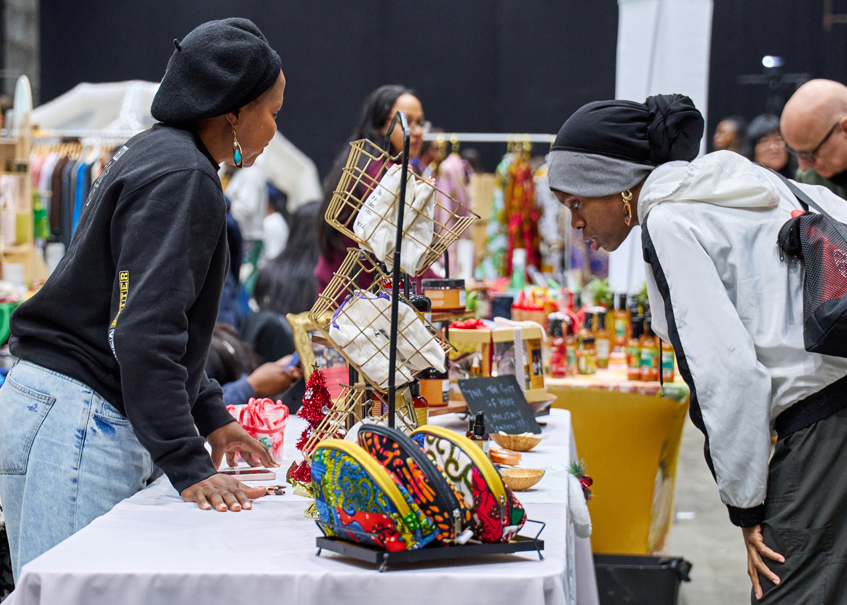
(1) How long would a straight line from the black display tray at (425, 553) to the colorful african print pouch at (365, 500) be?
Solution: Approximately 0.11 m.
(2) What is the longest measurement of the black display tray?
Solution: Approximately 0.30 m.
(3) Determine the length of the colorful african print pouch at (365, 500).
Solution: Approximately 0.19 m.
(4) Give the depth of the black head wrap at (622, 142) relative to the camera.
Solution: Approximately 2.20 m.
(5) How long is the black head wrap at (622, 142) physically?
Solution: Approximately 0.28 m.
